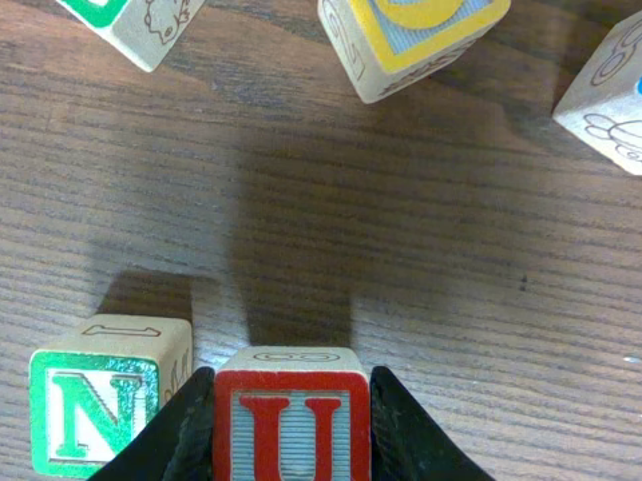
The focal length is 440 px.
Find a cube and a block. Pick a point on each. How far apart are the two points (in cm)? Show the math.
Cube: at (290, 432), depth ≈ 7.6 cm
Block: at (633, 107), depth ≈ 9.2 cm
Difference across the image ≈ 9.6 cm
Depth difference = 9.2 - 7.6 = 1.6 cm
Straight-line distance = √(difference across the image² + depth difference²) = √(9.6² + 1.6²) = 9.7 cm
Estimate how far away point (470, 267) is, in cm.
12.2
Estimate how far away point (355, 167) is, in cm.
12.0
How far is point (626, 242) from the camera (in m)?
0.120
